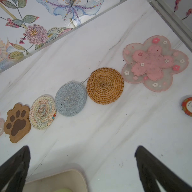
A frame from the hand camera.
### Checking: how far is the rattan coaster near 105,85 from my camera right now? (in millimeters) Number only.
318

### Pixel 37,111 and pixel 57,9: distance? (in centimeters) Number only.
35.5

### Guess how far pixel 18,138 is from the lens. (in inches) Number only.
13.1

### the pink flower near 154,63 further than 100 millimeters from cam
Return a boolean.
true

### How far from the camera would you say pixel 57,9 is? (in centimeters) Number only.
36.9

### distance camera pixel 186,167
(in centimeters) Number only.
24.5

